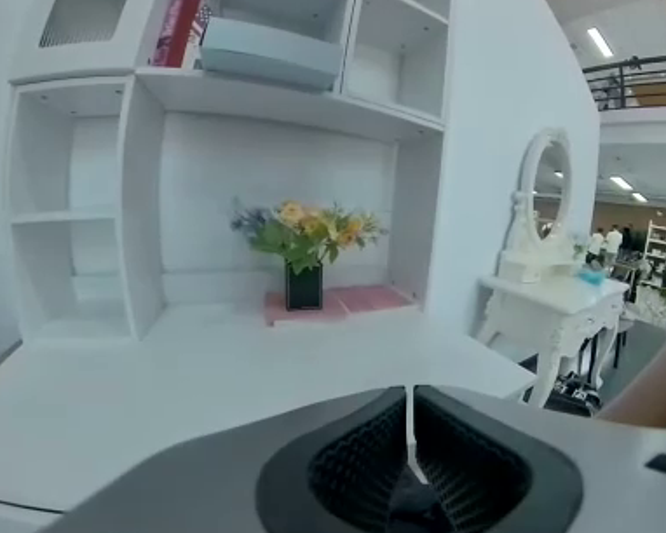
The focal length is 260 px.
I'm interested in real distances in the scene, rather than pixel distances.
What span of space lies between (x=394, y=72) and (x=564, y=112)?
1250mm

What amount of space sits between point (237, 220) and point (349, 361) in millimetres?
435

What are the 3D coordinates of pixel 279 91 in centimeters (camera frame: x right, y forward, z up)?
(-12.5, 49.9, 35.8)

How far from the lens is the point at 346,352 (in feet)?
1.709

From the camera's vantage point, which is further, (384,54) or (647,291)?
(647,291)

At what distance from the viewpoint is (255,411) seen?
0.361 metres

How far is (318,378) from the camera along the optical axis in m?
0.441

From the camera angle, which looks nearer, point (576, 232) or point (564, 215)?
point (564, 215)

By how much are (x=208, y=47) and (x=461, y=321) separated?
1294 millimetres

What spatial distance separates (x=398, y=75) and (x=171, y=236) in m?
0.848

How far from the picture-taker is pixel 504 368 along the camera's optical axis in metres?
0.436

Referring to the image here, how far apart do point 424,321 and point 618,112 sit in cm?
436.0

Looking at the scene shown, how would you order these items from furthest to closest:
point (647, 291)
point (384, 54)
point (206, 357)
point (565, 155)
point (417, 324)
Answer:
point (647, 291) > point (565, 155) > point (384, 54) > point (417, 324) > point (206, 357)

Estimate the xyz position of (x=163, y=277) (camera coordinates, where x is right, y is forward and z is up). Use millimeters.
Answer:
(-463, 695, -31)

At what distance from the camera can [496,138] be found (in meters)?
0.933

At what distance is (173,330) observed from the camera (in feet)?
1.883

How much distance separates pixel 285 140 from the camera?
72.3cm

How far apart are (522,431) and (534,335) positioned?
3.649 ft

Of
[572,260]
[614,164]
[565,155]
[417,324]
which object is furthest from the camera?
[614,164]

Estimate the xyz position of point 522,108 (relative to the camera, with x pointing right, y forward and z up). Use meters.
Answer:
(0.876, 0.942, 0.792)

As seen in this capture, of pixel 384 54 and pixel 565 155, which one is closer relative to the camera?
pixel 384 54

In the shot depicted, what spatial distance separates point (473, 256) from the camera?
1.062 m

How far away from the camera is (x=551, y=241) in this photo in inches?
45.98
